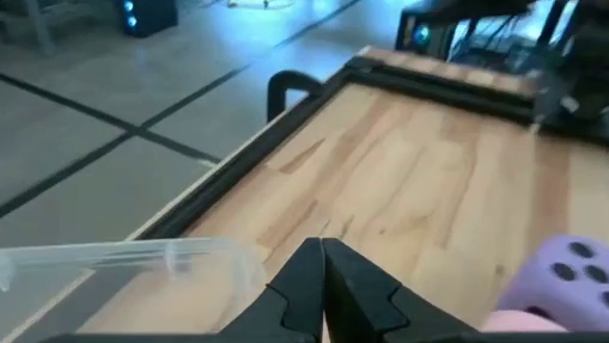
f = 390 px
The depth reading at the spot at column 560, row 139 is 58.7 cm.
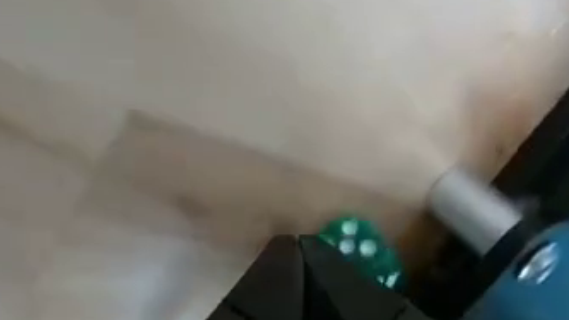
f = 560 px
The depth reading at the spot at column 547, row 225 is 11.8 cm.
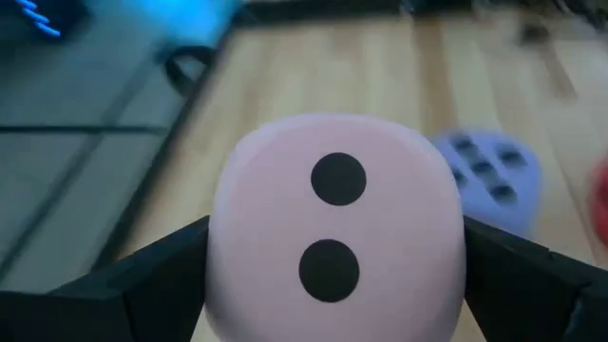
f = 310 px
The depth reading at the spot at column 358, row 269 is 8.4 cm.
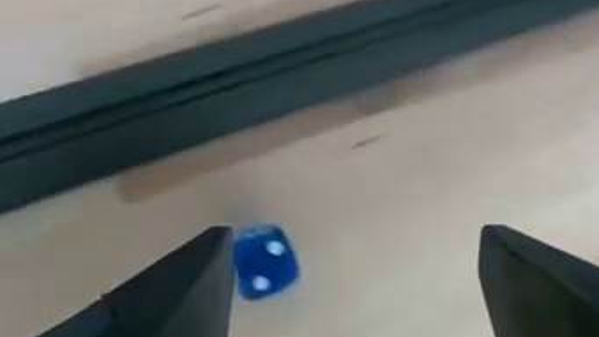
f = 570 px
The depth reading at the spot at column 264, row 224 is 13.7 cm.
